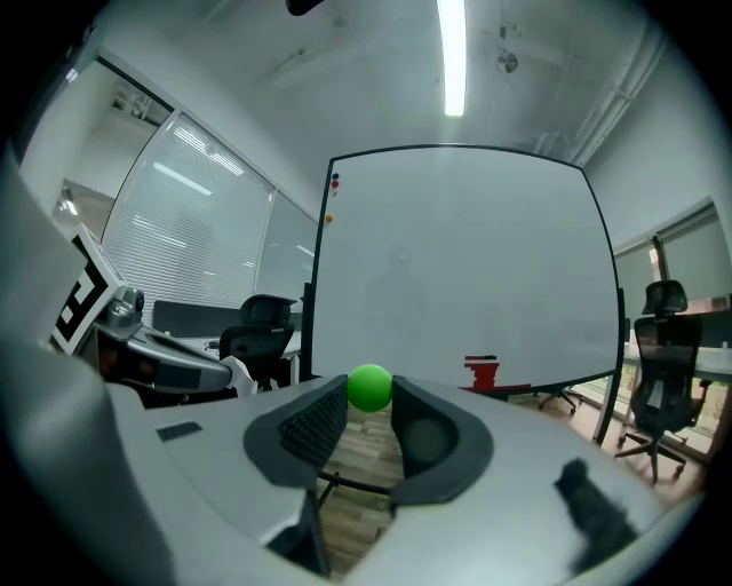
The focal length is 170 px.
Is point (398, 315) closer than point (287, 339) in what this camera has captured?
Yes

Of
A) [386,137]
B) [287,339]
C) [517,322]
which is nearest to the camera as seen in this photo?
[517,322]

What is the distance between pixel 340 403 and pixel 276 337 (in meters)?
0.940

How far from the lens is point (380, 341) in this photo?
0.498m

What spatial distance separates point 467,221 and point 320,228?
505 mm

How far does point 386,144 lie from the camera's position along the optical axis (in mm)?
2281

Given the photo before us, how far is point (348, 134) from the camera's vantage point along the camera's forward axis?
2136mm

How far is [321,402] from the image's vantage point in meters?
0.078

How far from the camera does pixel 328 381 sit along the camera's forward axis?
10.0cm

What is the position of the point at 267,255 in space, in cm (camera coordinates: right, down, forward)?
(-111.0, -39.8, 170.5)

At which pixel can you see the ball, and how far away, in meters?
(368, 388), 0.107 meters

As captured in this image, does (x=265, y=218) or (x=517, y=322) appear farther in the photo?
(x=265, y=218)

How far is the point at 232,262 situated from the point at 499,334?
189.5cm

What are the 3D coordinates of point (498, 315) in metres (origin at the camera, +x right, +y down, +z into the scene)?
(0.367, 0.066, 0.424)

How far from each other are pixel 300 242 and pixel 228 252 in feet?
3.367

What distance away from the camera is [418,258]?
504 millimetres

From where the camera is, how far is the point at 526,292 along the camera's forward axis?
1.336ft

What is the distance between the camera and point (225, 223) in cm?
122.1
